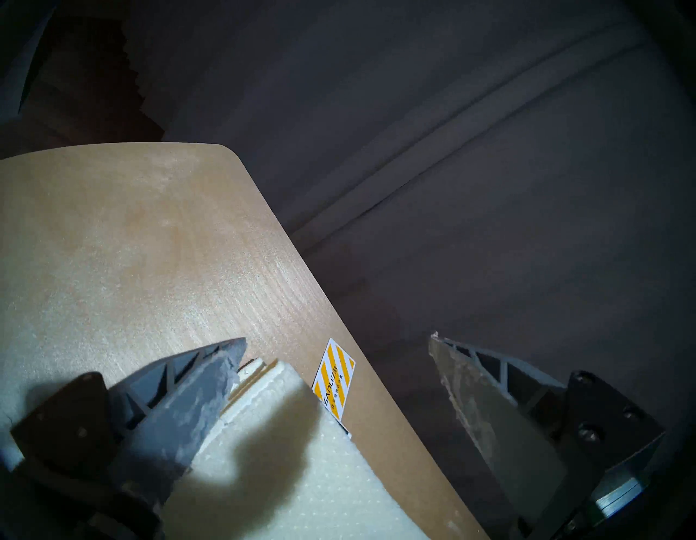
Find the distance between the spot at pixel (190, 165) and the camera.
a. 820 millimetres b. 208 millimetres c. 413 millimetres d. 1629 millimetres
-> b
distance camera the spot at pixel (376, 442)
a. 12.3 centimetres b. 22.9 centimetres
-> b
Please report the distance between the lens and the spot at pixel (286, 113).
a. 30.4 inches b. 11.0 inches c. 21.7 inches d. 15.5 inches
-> a
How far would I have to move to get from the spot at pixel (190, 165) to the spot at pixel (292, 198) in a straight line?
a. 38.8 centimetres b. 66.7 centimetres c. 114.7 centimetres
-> b
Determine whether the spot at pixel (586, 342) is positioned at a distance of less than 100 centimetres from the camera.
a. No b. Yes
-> b
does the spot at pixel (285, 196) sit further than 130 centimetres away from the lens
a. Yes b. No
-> b
